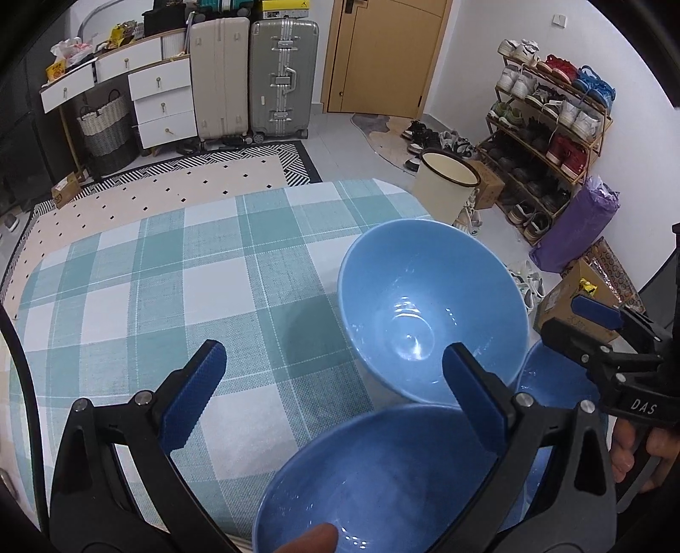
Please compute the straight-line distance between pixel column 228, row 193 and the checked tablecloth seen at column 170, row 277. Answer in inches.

Roughly 42.5 inches.

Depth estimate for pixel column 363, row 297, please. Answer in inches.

Roughly 9.5 inches.

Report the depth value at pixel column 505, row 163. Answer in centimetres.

Roughly 137.3 centimetres.

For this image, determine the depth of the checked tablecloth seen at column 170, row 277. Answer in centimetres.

Roughly 29.8 centimetres.

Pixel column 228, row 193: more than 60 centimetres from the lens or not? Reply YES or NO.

YES.

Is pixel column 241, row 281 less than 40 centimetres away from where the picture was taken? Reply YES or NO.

YES.

